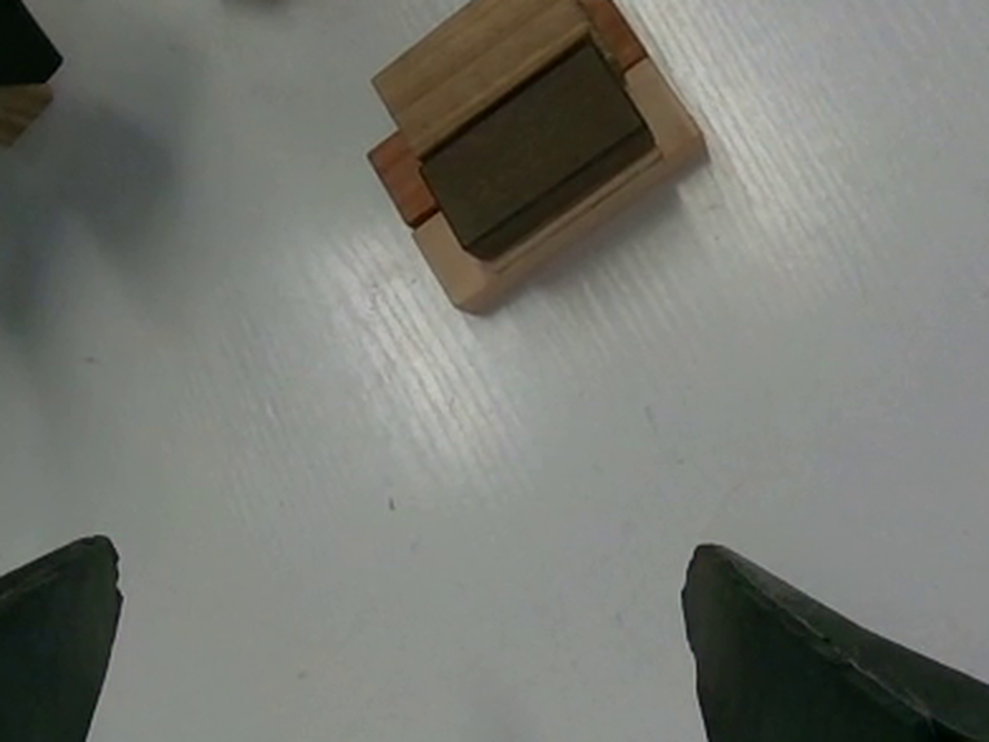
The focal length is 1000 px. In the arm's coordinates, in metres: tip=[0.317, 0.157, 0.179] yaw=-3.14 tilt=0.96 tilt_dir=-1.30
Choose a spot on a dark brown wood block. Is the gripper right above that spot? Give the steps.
Dark brown wood block: pixel (568, 132)
Spot straight below the gripper: (617, 519)
Error right in the image ≈ -0.003 m
Error up in the image ≈ 0.106 m
Image right, in the arm's axes = (cos(yaw), sin(yaw)) = (cos(-3.14), sin(-3.14)) = (-1.000, -0.002)
Image up, in the arm's axes = (-sin(yaw), cos(yaw)) = (0.002, -1.000)
Move = error right * image right + error up * image up = -0.003 * (-1.000, -0.002) + 0.106 * (0.002, -1.000) = (0.003, -0.106) m
New position = tip + move = (0.317, 0.157) + (0.003, -0.106) = (0.320, 0.051) m
Distance to move = sqrt(0.003^2 + (-0.106)^2) = 0.106 m
Lined up (within 0.02 m)? 0.106 >= 0.02, so no
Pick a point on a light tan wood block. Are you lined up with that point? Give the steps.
Light tan wood block: pixel (523, 23)
Spot straight below the gripper: (617, 519)
Error right in the image ≈ -0.016 m
Error up in the image ≈ 0.137 m
Image right, in the arm's axes = (cos(yaw), sin(yaw)) = (cos(-3.14), sin(-3.14)) = (-1.000, -0.002)
Image up, in the arm's axes = (-sin(yaw), cos(yaw)) = (0.002, -1.000)
Move = error right * image right + error up * image up = -0.016 * (-1.000, -0.002) + 0.137 * (0.002, -1.000) = (0.016, -0.137) m
New position = tip + move = (0.317, 0.157) + (0.016, -0.137) = (0.333, 0.020) m
Distance to move = sqrt(0.016^2 + (-0.137)^2) = 0.138 m
Lined up (within 0.02 m)? 0.138 >= 0.02, so no
